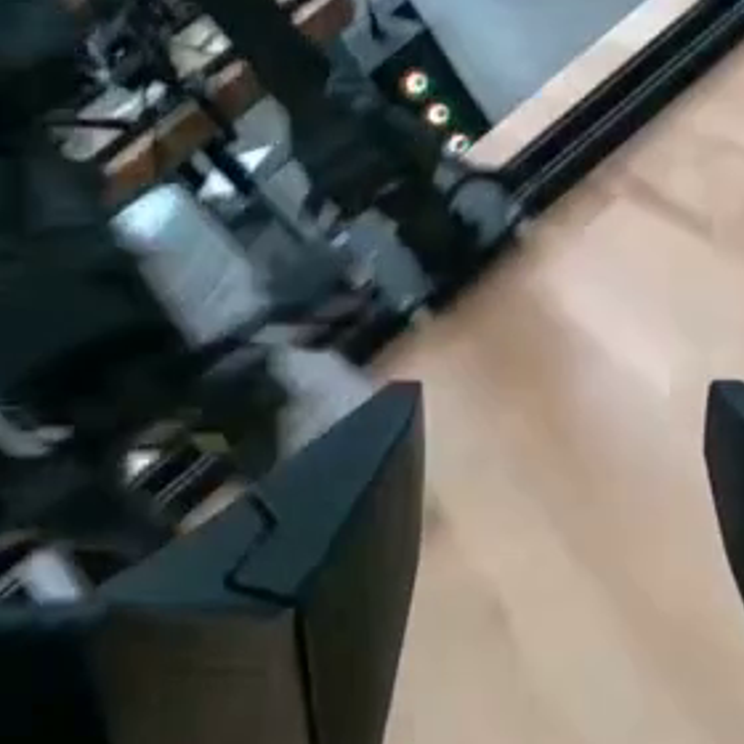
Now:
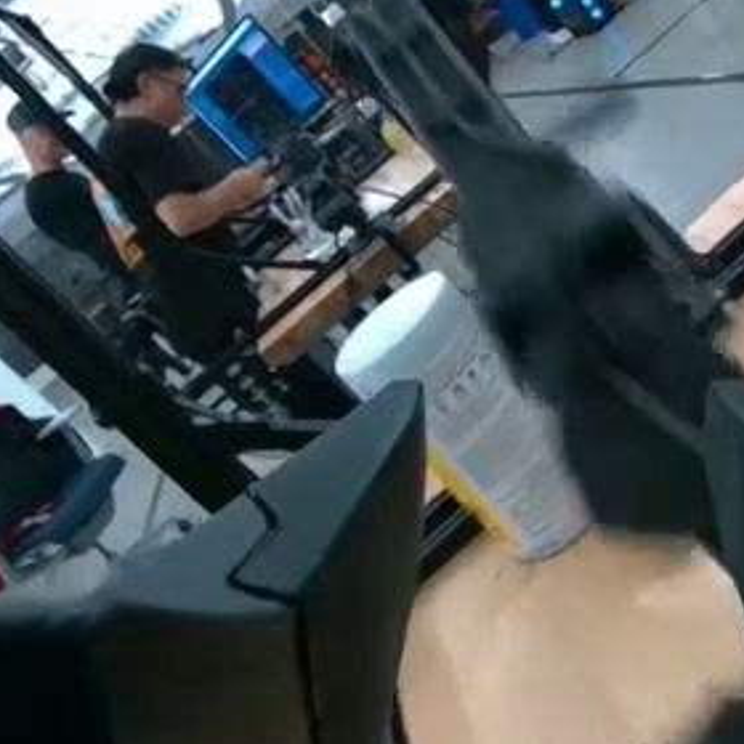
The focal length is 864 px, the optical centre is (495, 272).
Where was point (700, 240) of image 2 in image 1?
[509, 141]
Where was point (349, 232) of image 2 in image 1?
[158, 90]
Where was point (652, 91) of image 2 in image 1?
out of view
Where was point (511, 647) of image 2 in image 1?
hidden
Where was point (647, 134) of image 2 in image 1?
out of view
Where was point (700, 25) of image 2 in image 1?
out of view
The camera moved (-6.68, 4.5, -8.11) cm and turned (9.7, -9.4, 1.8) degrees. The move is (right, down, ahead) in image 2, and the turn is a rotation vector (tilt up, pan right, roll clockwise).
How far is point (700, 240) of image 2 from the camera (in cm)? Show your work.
Match in image 1: (509, 141)
Lens distortion: small
With the camera's turn undone = (509, 141) rotated by (-9.7, 9.4, -1.8) degrees = (650, 285)
Shift in x = 650 - 700 = -50 px
Pixels from centre = 650 - 495 = 155 px
Depth = (focal length * move right - pixels from centre * move ahead) / shift = (864 * (-6.68) - 155 * (-8.11)) / (-50) = (-5771.52 - (-1257.05)) / (-50) = -4514.47 / (-50) = 90.3 cm
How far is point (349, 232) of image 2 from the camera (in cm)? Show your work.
Match in image 1: (158, 90)
Lens distortion: small
With the camera's turn undone = (158, 90) rotated by (-9.7, 9.4, -1.8) degrees = (315, 252)
Shift in x = 315 - 349 = -34 px
Pixels from centre = 315 - 495 = -180 px
Depth = (focal length * move right - pixels from centre * move ahead) / shift = (864 * (-6.68) - (-180) * (-8.11)) / (-34) = (-5771.52 - 1459.8) / (-34) = -7231.32 / (-34) = 212.7 cm
